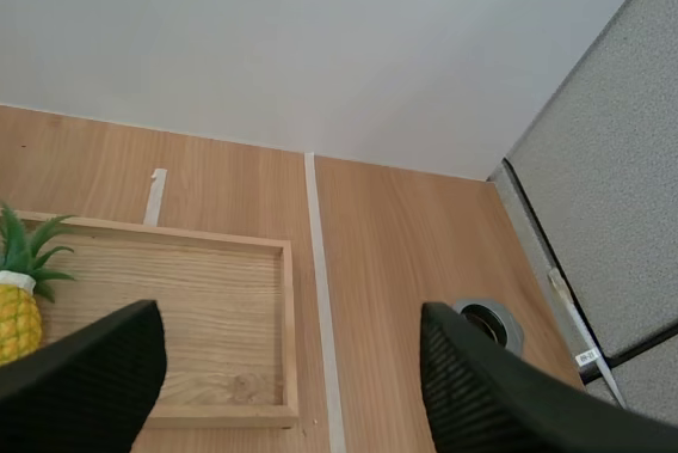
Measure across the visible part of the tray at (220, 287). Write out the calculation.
Real span ≈ 15.9 cm
Edge pixels: (160, 427), (182, 231)
Span in the image = √((182 − 160)² + (427 − 231)²) = 197 px
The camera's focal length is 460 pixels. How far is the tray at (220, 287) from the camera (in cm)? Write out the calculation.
Depth = focal length × real span ÷ span in the image = 460 × 15.9 ÷ 197 = 37.1 cm
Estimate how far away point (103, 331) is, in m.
0.09
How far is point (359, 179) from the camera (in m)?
0.57
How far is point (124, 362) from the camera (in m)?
0.09
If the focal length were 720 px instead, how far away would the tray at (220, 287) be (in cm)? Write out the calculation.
Depth = focal length × real span ÷ span in the image = 720 × 15.9 ÷ 197 = 58.1 cm
